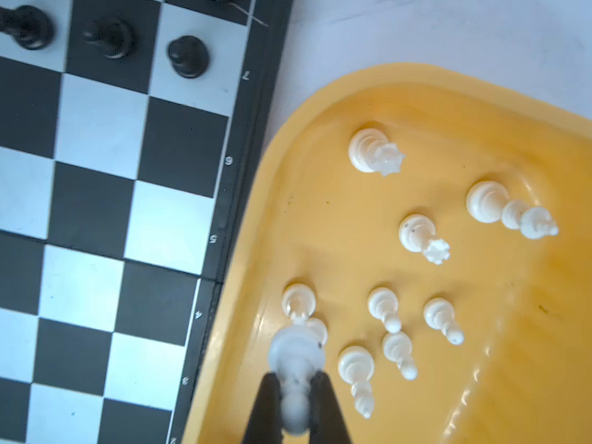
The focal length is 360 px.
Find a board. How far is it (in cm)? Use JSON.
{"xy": [19, 191], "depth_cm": 16.2}
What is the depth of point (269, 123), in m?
0.179
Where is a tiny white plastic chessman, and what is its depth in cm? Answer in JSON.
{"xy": [418, 238], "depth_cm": 17.7}
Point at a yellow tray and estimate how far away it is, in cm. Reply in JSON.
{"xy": [486, 443], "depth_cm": 19.3}
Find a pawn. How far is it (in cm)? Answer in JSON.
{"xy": [22, 22], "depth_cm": 13.7}
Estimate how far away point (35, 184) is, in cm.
16.1
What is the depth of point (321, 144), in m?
0.178
